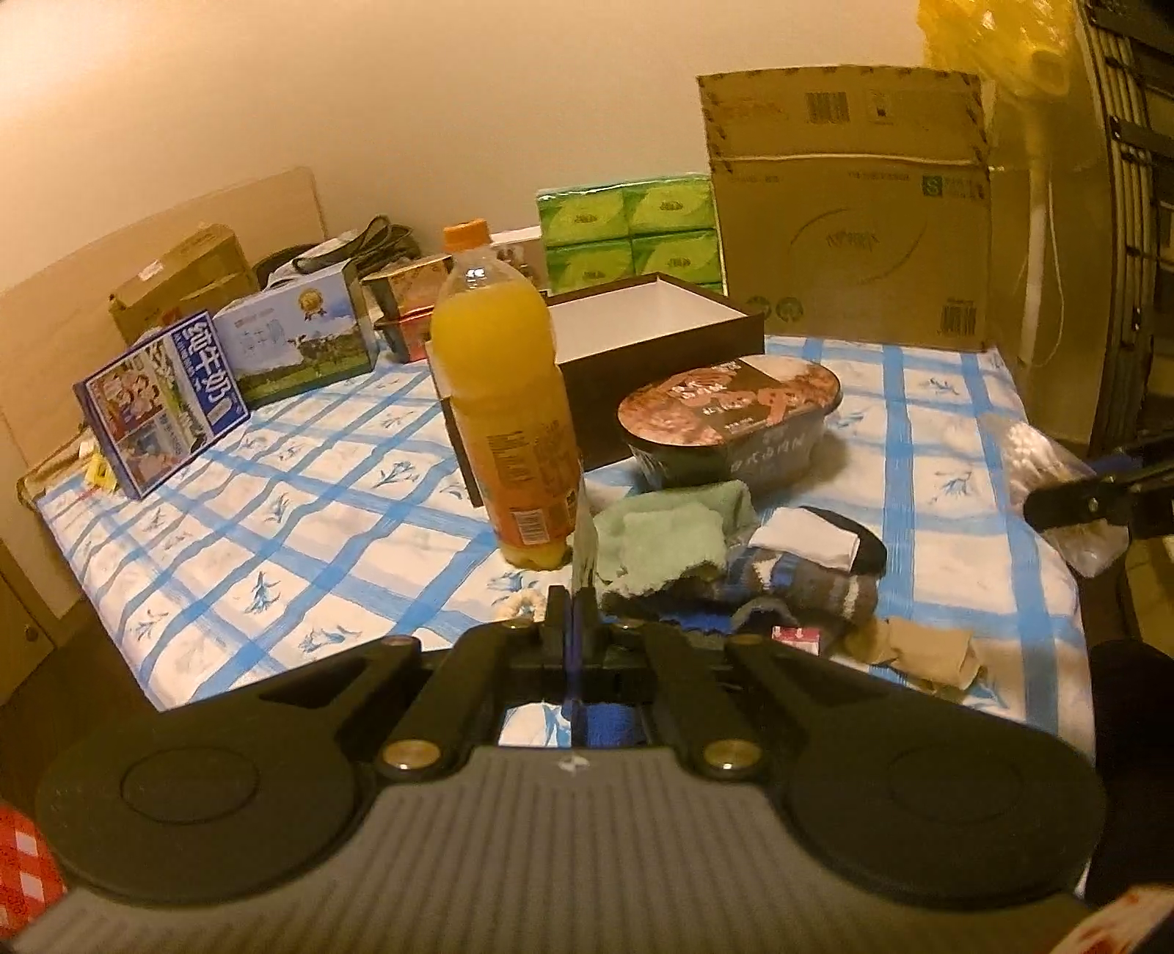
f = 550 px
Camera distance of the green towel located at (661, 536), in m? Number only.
0.36
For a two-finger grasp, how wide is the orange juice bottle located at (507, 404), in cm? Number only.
9
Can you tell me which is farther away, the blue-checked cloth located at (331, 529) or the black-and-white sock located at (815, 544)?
blue-checked cloth
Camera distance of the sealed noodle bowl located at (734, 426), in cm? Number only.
42
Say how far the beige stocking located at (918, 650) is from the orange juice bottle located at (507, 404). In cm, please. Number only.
32
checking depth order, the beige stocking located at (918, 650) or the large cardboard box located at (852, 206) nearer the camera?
beige stocking
